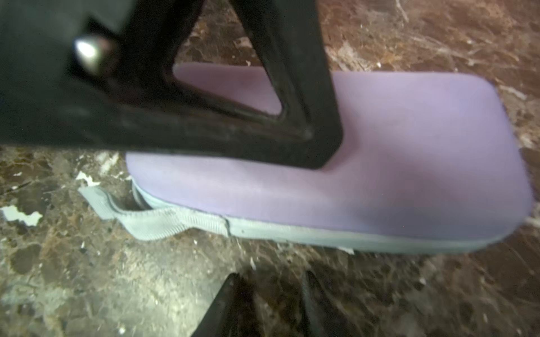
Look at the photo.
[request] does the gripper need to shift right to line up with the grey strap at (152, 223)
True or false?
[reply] false
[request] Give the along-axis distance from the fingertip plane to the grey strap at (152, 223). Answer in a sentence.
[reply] The gripper's remaining advance to be level with the grey strap at (152, 223) is 15 millimetres.
